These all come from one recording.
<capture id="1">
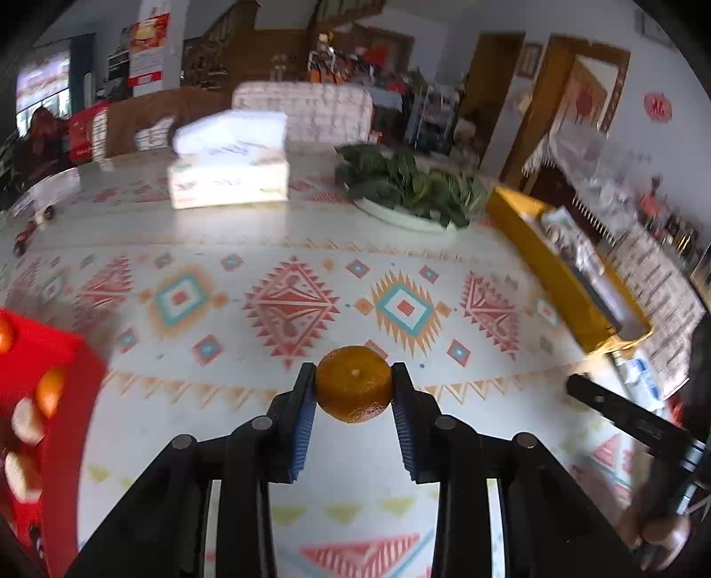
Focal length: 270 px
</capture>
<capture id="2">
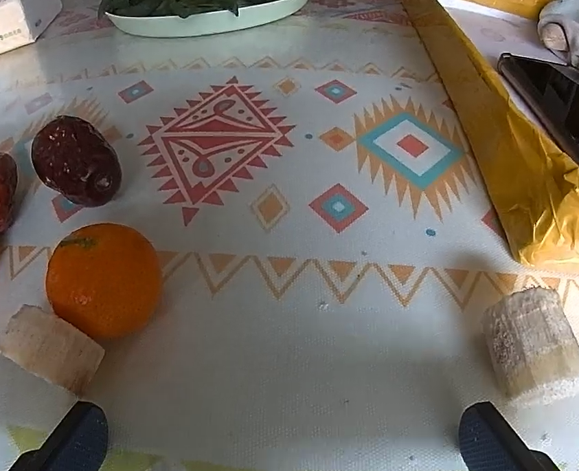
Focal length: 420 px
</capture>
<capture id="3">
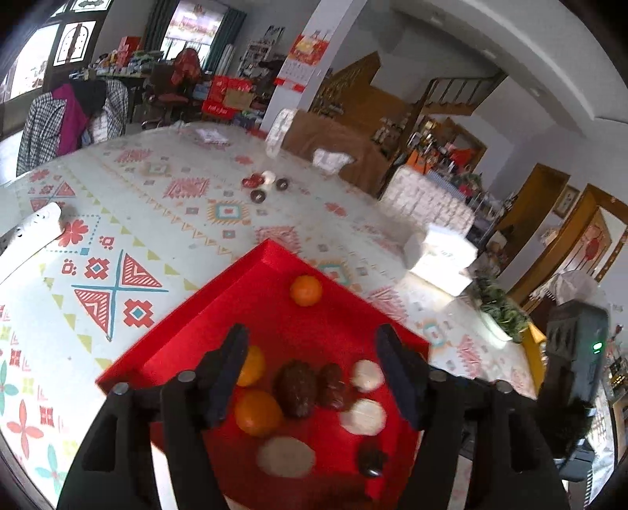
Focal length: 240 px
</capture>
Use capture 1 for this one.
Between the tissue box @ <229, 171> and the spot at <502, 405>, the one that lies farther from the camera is the tissue box @ <229, 171>.
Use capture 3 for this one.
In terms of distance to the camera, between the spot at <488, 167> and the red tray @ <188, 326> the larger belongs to the spot at <488, 167>.
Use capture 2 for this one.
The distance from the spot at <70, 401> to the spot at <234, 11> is 24.1 cm.
